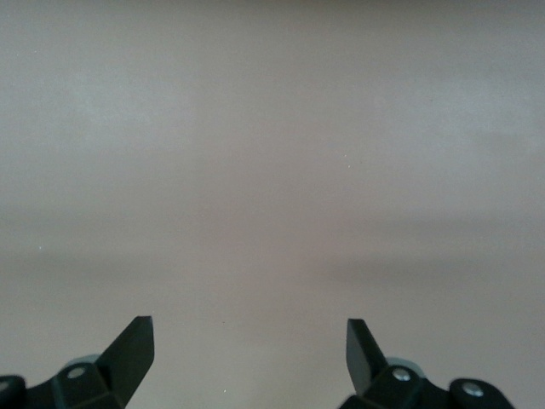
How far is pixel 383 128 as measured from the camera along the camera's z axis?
54.1 centimetres

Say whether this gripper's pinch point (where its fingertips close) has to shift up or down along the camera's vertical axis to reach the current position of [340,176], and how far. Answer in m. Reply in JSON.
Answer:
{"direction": "up", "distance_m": 0.108}

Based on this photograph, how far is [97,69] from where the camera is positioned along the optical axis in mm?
525

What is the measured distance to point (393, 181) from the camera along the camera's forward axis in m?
0.555

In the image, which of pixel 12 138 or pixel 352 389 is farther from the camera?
pixel 352 389

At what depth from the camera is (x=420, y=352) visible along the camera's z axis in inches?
23.85

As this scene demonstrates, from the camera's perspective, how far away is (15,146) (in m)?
0.545

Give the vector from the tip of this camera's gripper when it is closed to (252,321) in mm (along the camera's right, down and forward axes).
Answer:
(-29, 151, 435)

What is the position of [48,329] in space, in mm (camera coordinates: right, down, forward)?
(-417, 228, 601)

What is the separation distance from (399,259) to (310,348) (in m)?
0.231

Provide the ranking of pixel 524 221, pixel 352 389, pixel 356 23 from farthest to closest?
pixel 352 389
pixel 524 221
pixel 356 23

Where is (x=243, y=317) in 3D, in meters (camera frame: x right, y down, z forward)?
(-0.057, 0.202, 0.597)

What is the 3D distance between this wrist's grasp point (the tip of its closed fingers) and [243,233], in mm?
410

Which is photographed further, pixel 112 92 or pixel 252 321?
pixel 252 321

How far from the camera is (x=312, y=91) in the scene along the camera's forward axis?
532mm

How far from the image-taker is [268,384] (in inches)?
24.41

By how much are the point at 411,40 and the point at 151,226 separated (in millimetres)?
526

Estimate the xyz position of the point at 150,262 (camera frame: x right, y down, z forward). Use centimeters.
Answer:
(-21.9, 10.1, 58.0)

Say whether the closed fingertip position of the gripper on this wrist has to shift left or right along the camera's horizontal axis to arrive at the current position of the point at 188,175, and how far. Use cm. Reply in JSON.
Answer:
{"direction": "left", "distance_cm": 13.4}

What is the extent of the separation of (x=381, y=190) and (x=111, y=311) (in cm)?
52.7

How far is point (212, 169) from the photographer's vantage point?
553mm

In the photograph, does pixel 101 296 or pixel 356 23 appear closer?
pixel 356 23

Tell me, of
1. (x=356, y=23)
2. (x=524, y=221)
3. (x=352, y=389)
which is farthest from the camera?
(x=352, y=389)

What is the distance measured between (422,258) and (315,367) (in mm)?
282

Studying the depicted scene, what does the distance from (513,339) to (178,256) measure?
62.8cm

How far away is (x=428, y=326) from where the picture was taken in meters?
0.598

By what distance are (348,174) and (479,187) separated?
0.225 m
